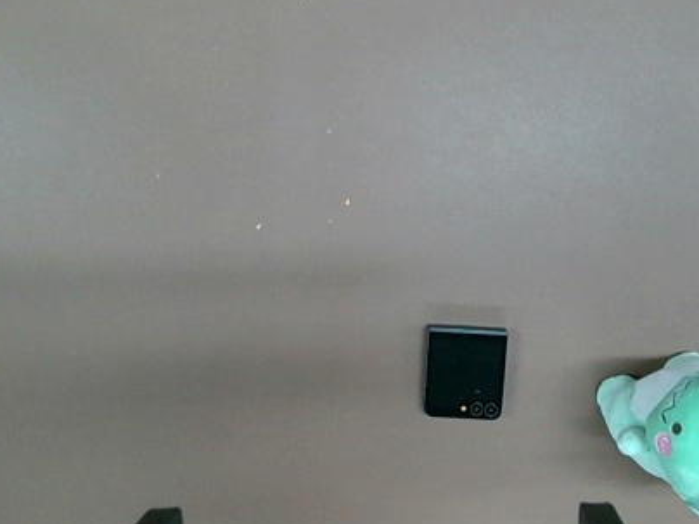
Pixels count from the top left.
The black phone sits 23.6 in from the camera.
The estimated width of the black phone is 2.8 in.
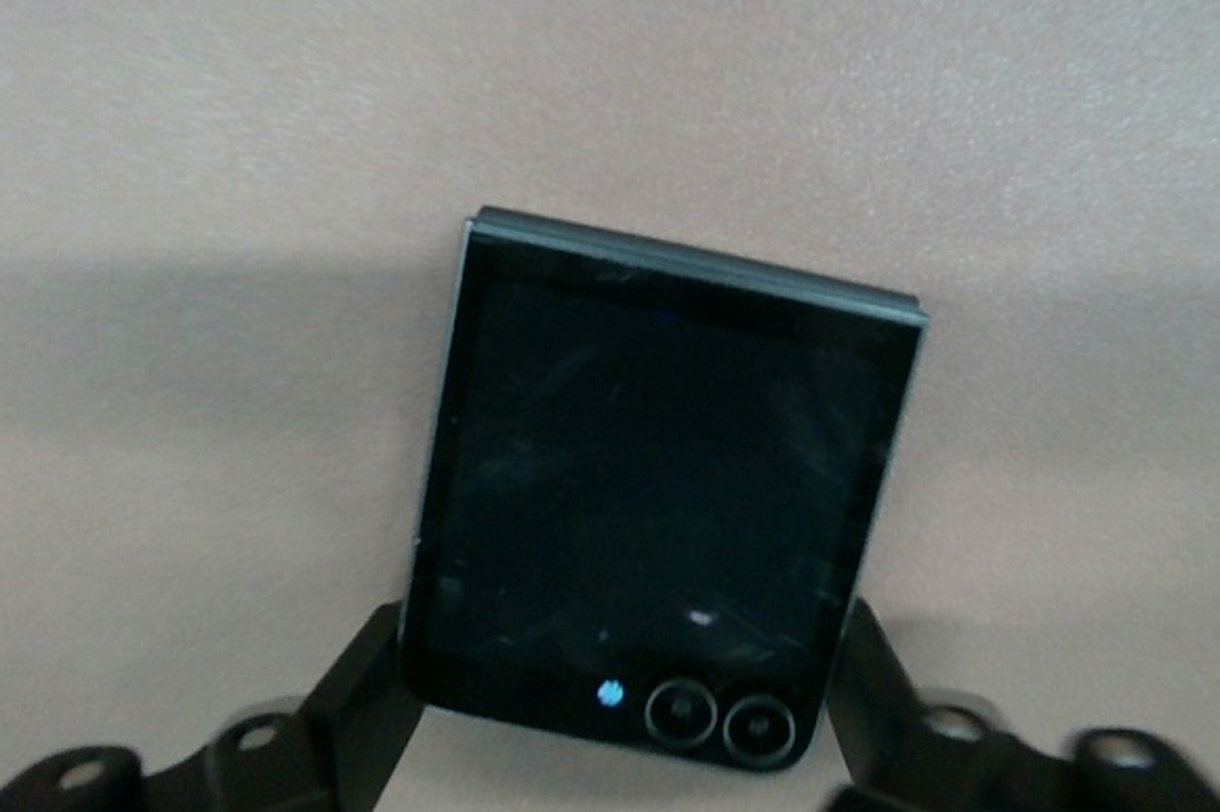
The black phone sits 5.1 in from the camera.
